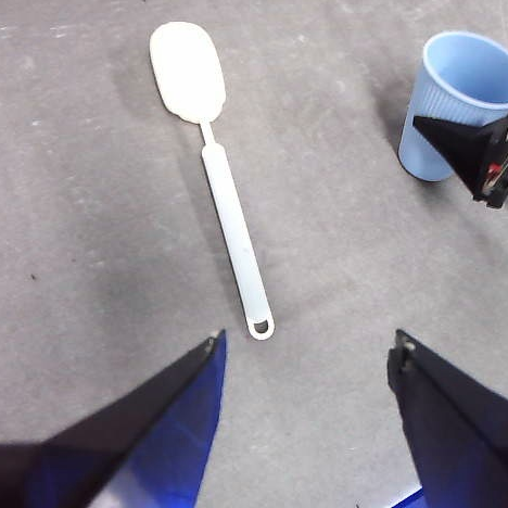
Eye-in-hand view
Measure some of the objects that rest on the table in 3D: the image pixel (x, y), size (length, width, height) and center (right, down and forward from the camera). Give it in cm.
white spatula: [186, 64], [26.4, 5.1, 5.3], [-2.4, -6.7, 40.1] cm

